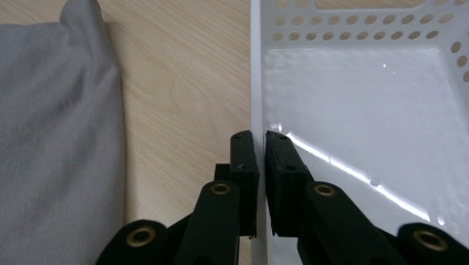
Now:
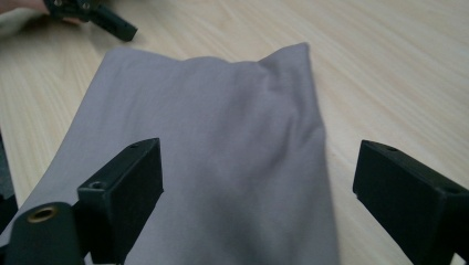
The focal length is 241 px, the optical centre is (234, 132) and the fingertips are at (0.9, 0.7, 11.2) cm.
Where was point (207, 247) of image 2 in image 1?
out of view
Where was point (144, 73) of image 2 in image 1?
out of view
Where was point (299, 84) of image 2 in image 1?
[85, 33]
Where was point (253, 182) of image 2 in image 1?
[37, 127]
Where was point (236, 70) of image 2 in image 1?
[29, 32]
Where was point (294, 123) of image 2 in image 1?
[88, 70]
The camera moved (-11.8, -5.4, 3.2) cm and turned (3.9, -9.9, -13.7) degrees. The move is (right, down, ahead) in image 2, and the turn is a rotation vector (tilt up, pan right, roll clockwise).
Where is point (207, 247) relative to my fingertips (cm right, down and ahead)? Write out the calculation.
Match in image 1: out of view, so can't triangulate
Depth by eye ≈ 14.1 cm
Right of the camera = (x - centre x) × depth / focal length = (207 - 234) × 14.1 / 241 = -1.6 cm
Down from the camera = (y - centre y) × depth / focal length = (247 - 132) × 14.1 / 241 = 6.7 cm
Offset = (right, down, depth) - fingertips = (-1.6, 6.7, 14.1) - (0.9, 0.7, 11.2) = (-2.5, 6.0, 2.9) cm
Would closing now pinch that exact spot? no
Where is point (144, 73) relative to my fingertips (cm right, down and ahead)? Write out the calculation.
Match in image 1: out of view, so can't triangulate
Depth by eye ≈ 21.1 cm
Right of the camera = (x - centre x) × depth / focal length = (144 - 234) × 21.1 / 241 = -7.9 cm
Down from the camera = (y - centre y) × depth / focal length = (73 - 132) × 21.1 / 241 = -5.2 cm
Offset = (right, down, depth) - fingertips = (-7.9, -5.2, 21.1) - (0.9, 0.7, 11.2) = (-8.8, -5.9, 9.9) cm
Would closing now pinch that exact spot? no
